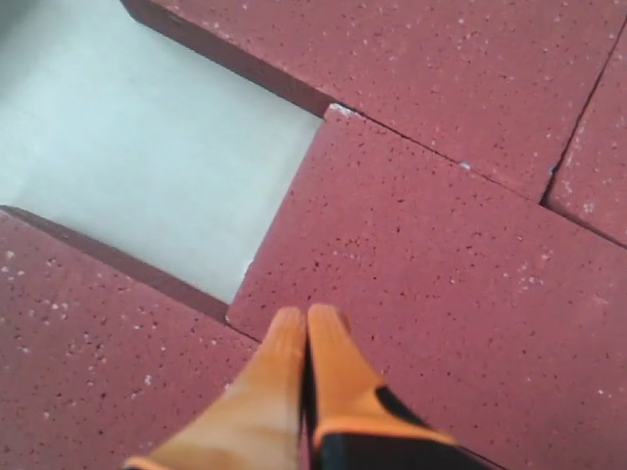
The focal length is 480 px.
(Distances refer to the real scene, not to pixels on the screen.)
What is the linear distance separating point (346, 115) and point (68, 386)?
18.1 centimetres

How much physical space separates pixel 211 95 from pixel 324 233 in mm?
114

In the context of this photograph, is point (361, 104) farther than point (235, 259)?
No

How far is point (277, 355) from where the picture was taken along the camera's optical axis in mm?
90

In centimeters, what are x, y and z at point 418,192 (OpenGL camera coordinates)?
(5.1, 1.1, -23.3)

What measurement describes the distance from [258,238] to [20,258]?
117mm

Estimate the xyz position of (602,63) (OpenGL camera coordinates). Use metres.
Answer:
(0.142, 0.074, -0.239)

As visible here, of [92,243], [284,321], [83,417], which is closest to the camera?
[284,321]

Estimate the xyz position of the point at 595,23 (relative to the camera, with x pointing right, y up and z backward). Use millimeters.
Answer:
(139, 94, -239)

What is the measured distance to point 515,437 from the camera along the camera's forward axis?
228 mm

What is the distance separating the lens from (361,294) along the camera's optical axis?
23.0 centimetres

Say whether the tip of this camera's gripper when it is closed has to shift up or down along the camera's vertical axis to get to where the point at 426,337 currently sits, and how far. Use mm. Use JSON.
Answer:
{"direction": "down", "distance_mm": 26}

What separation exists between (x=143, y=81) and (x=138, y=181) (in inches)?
2.28

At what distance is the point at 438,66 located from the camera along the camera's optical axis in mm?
236

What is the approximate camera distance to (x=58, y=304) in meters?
0.23

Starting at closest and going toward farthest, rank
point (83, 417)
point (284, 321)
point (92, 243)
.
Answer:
point (284, 321) → point (83, 417) → point (92, 243)

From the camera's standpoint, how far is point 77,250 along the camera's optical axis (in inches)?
8.90

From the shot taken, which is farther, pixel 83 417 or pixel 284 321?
pixel 83 417

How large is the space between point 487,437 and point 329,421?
19.1cm

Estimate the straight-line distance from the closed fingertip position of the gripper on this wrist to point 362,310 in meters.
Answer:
0.11

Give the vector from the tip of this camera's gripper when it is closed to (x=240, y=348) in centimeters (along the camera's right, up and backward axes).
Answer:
(-3.3, -3.0, -10.6)

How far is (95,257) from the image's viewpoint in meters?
0.23

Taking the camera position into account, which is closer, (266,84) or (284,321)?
(284,321)

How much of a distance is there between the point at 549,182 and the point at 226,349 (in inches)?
6.83

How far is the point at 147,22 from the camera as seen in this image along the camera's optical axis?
27.2 cm

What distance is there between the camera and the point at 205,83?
28.1cm

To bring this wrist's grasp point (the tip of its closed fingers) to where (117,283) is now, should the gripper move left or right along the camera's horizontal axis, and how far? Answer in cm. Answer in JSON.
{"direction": "left", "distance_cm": 9.0}
